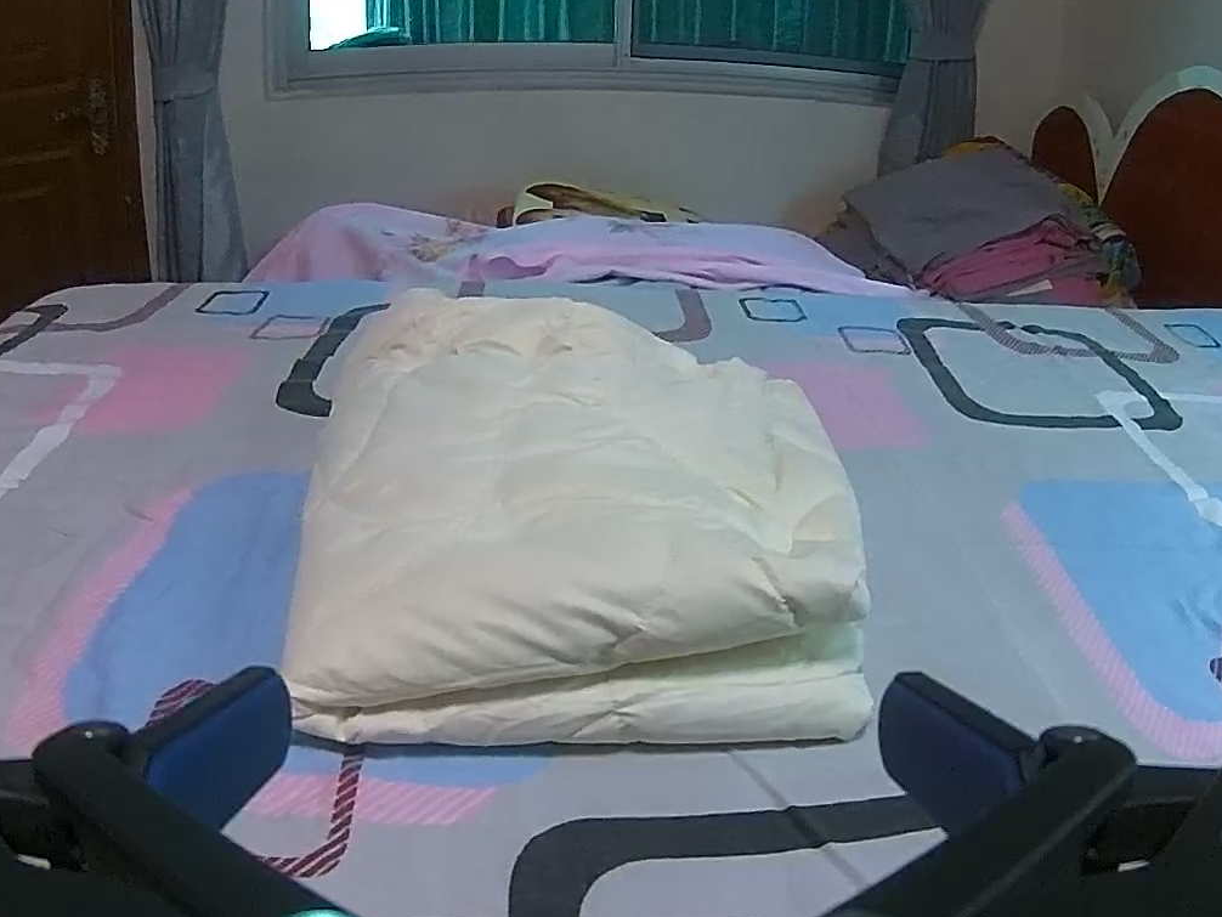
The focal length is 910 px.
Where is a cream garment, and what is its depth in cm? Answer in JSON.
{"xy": [575, 524], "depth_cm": 39.8}
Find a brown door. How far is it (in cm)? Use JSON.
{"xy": [3, 40], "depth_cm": 171.8}
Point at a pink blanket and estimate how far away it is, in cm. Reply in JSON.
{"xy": [561, 244], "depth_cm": 110.9}
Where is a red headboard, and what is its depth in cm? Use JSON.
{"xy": [1206, 208], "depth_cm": 148.6}
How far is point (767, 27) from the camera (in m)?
2.050
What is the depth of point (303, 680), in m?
0.368
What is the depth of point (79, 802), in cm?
7.6
